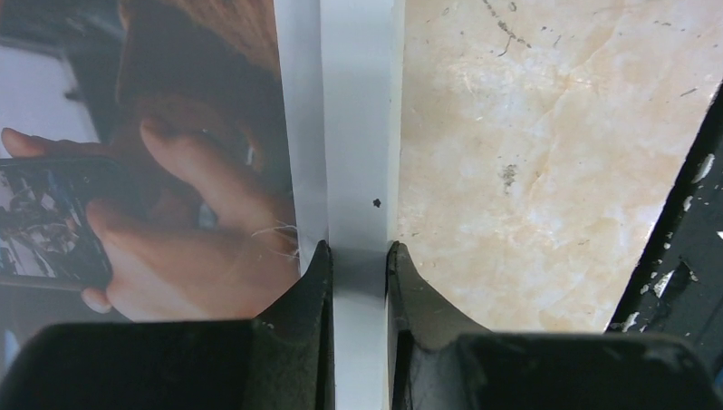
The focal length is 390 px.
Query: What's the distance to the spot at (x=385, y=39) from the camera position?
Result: 11.1 centimetres
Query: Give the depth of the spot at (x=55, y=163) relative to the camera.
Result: 20.5 centimetres
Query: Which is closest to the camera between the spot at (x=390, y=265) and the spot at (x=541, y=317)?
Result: The spot at (x=390, y=265)
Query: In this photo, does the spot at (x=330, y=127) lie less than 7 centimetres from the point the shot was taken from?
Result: No
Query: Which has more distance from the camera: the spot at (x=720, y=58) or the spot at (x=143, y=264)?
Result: The spot at (x=143, y=264)
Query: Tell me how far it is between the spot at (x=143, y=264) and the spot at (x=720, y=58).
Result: 30.1 centimetres
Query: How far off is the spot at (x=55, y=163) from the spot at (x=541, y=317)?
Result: 27.9 centimetres
